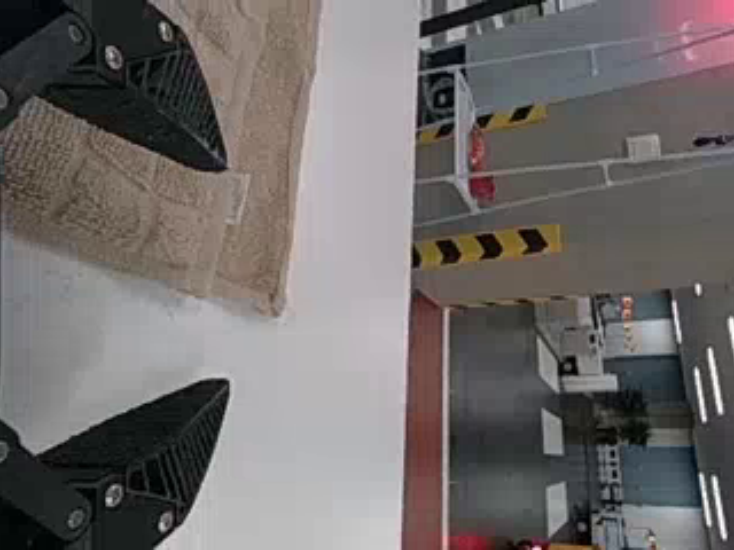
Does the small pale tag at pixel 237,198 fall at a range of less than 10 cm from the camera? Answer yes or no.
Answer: no
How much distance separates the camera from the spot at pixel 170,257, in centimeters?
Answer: Depth: 21.7 cm.
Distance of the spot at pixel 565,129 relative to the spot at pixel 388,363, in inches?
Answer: Approximately 81.9 in.
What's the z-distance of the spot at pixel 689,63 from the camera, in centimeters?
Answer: The spot at pixel 689,63 sits about 197.7 cm away.
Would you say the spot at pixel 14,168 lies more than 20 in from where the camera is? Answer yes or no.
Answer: no
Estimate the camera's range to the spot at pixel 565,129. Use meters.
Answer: About 2.142 m from the camera.
